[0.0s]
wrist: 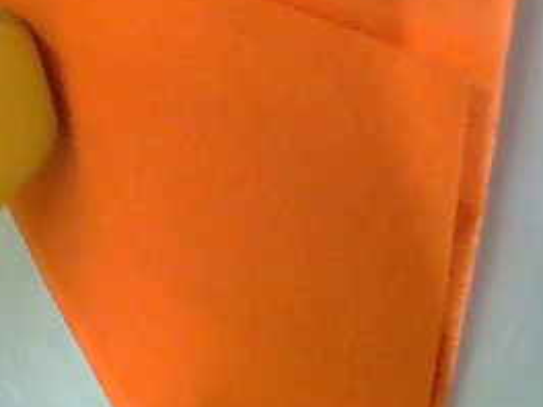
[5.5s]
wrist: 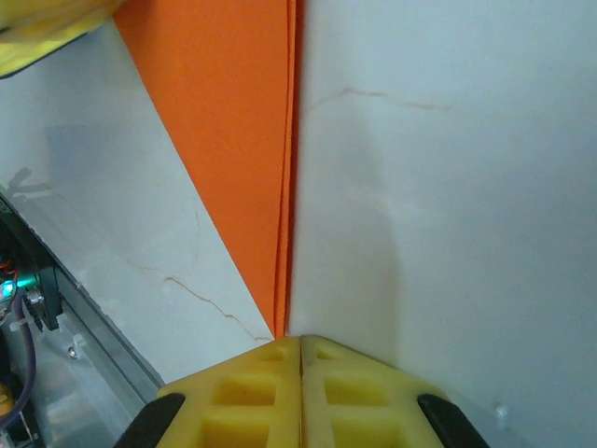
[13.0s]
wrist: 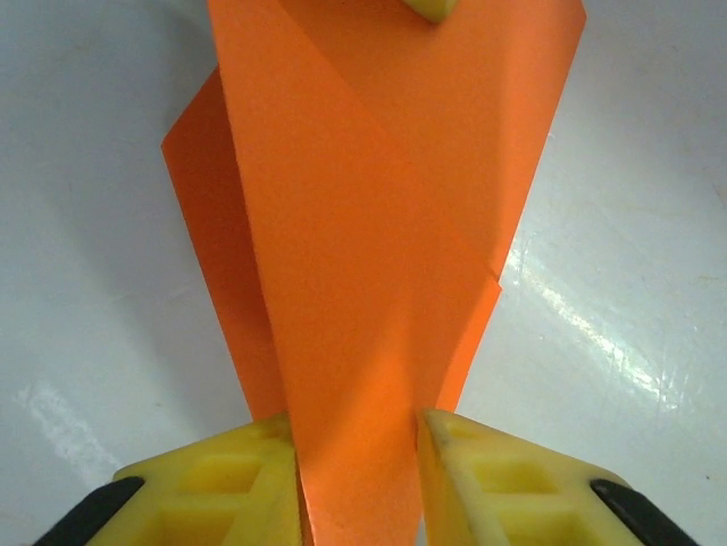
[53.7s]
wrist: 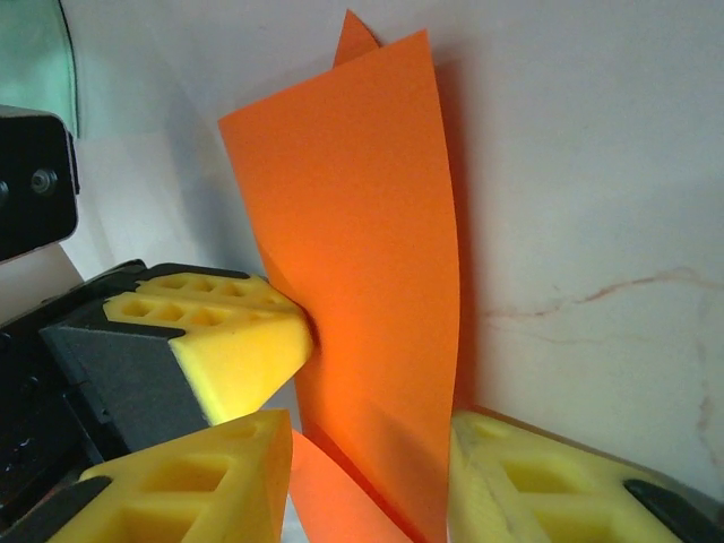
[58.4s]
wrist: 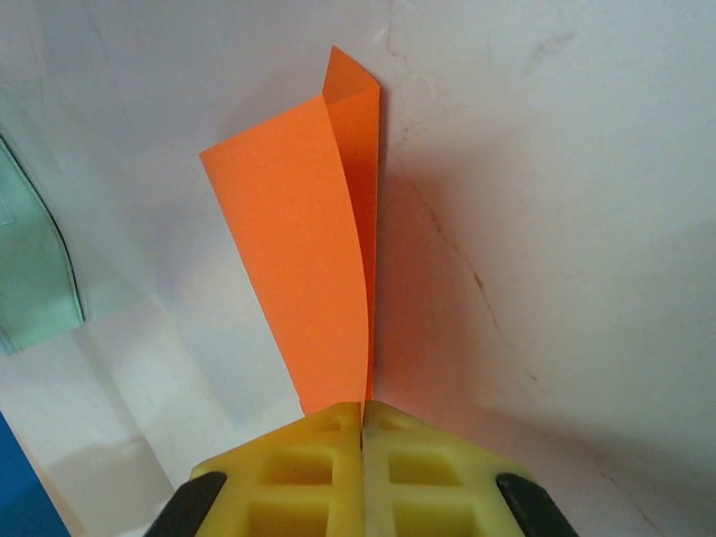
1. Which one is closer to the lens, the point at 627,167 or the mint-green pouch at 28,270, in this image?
The point at 627,167, I think.
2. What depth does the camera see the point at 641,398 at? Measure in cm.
The depth is 7.8 cm.
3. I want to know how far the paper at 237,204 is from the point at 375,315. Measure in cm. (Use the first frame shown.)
~1.6 cm
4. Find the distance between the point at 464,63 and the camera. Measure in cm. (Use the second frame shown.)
Around 5.2 cm.
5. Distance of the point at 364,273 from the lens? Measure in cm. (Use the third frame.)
It's about 8.4 cm away.
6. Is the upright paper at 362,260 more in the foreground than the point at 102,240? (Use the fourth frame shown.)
yes
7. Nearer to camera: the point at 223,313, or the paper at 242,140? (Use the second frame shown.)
The paper at 242,140 is closer.
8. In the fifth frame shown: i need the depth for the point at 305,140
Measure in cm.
Maybe 11.3 cm.
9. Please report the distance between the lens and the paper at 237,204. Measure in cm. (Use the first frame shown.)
7.6 cm from the camera.
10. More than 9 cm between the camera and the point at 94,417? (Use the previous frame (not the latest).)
yes
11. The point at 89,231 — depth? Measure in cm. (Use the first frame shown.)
That's 9.2 cm.
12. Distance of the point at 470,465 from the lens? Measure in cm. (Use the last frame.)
Depth: 6.6 cm.
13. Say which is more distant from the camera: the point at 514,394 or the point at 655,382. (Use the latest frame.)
Looks like the point at 514,394.
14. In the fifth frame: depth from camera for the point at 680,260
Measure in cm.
About 6.5 cm.
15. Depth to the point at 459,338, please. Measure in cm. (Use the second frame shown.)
The depth is 6.5 cm.
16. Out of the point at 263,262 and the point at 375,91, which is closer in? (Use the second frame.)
The point at 375,91 is nearer.
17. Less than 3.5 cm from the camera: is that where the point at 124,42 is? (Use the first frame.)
no
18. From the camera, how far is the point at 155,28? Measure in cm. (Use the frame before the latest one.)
I'd say 19.1 cm.
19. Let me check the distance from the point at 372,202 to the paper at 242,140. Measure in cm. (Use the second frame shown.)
Looks like 3.5 cm.
